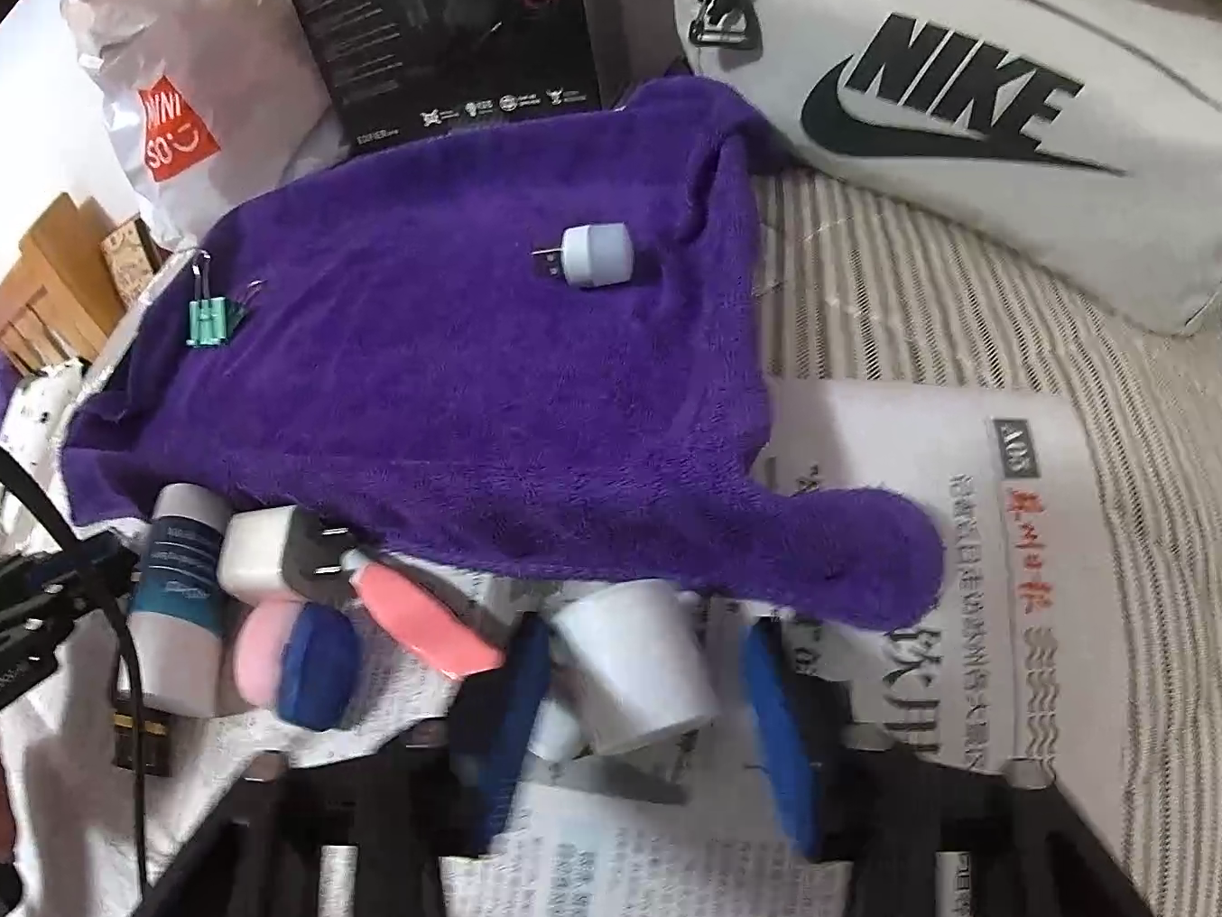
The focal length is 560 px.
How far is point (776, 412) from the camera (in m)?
0.161
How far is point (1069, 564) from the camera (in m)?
0.119
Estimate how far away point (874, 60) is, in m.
0.162
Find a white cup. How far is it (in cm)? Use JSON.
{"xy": [644, 687], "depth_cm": 10.4}
